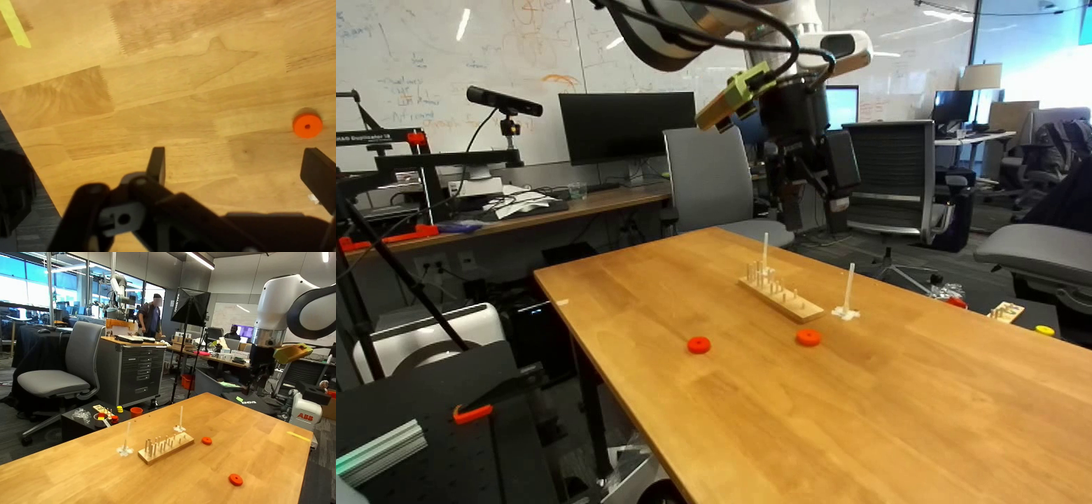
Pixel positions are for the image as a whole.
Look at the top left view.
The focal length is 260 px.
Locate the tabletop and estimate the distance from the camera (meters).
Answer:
[177,118], 0.407 meters

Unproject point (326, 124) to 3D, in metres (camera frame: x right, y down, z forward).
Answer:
(0.224, -0.002, 0.349)

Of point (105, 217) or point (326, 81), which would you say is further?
point (326, 81)

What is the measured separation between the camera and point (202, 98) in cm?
38.2

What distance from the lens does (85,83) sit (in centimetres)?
42.5

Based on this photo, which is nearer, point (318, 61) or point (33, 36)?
point (318, 61)

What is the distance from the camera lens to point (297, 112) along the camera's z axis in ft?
1.159

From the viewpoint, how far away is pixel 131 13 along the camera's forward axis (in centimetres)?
36.0

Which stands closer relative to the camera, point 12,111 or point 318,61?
point 318,61

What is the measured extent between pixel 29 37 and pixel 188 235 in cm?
43.8

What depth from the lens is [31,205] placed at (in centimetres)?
179.9

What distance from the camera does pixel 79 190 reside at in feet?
0.358

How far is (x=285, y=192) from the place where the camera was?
1.344 ft

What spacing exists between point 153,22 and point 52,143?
299mm

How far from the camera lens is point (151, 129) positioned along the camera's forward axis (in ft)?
1.399

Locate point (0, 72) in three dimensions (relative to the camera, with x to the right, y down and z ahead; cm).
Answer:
(-28.5, -9.2, 45.9)

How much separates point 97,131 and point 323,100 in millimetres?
357

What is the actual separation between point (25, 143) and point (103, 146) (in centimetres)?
16.4
